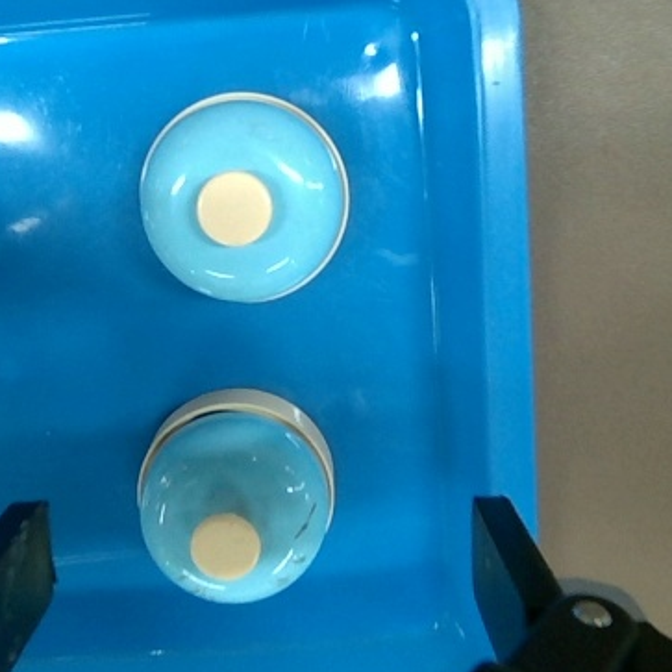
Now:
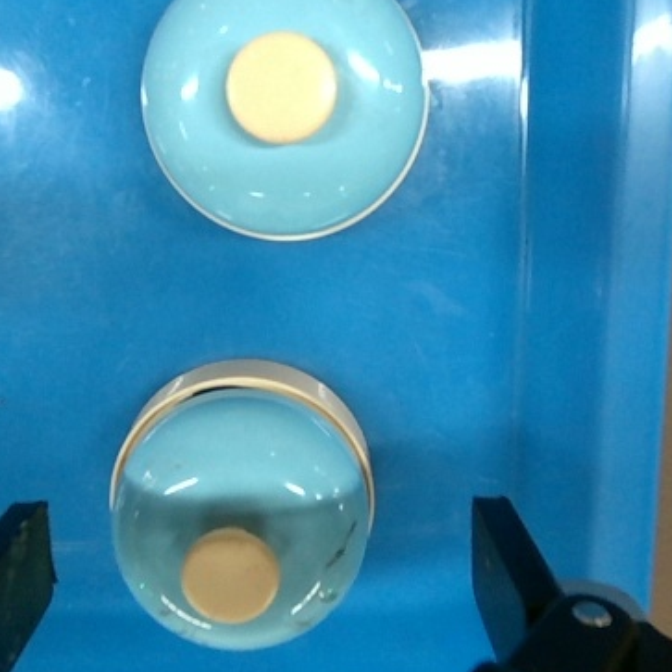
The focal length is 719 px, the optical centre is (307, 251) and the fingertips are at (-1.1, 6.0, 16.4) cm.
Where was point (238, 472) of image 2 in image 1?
[228, 472]
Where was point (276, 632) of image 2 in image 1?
[263, 587]
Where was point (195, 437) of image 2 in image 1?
[196, 449]
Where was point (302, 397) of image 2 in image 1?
[274, 415]
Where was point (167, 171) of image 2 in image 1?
[163, 259]
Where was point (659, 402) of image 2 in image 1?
[530, 404]
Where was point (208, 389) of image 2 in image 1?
[204, 414]
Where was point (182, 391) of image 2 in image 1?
[186, 415]
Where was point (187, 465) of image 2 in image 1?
[191, 470]
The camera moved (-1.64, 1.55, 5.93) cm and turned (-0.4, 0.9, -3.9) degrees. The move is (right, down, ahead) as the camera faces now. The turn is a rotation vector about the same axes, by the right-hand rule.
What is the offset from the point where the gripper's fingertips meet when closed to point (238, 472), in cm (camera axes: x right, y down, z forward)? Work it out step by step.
Same point in image 1: (228, 472)
Lens distortion: small
Corrected for the turn = (228, 472) rotated by (0.4, -0.9, 3.9) degrees = (202, 461)
Disparity in x = 202 - 238 = -36 px
Pixels from centre = 202 - 307 = -105 px
Depth = (focal length × move right - pixels from centre × move ahead) / disparity = (719 × (-1.64) - (-105) × 5.93) / (-36) = (-1179.16 - (-622.65)) / (-36) = -556.51 / (-36) = 15.5 cm
Right of the camera = (x - centre x) × depth / focal length = (238 - 307) × 15.5 / 719 = -1.5 cm
Down from the camera = (y - centre y) × depth / focal length = (472 - 251) × 15.5 / 719 = 4.8 cm
Offset = (right, down, depth) - fingertips = (-1.5, 4.8, 15.5) - (-1.1, 6.0, 16.4) = (-0.4, -1.2, -0.9) cm
If I closed now, would that point be between the fingertips? maybe
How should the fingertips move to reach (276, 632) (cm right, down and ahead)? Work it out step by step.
Same point in image 1: (263, 587)
Lens distortion: small
Corrected for the turn = (263, 587) rotated by (0.4, -0.9, 3.9) degrees = (229, 577)
Disparity in y = 577 - 632 = -55 px
Pixels from centre = 577 - 251 = 326 px
Depth = (focal length × move down - pixels from centre × move ahead) / disparity = (719 × 1.55 - 326 × 5.93) / (-55) = (1114.45 - 1933.18) / (-55) = -818.73 / (-55) = 14.9 cm
Right of the camera = (x - centre x) × depth / focal length = (276 - 307) × 14.9 / 719 = -0.6 cm
Down from the camera = (y - centre y) × depth / focal length = (632 - 251) × 14.9 / 719 = 7.9 cm
Offset = (right, down, depth) - fingertips = (-0.6, 7.9, 14.9) - (-1.1, 6.0, 16.4) = (0.5, 1.9, -1.5) cm
If I closed now, would that point be between the fingertips? no
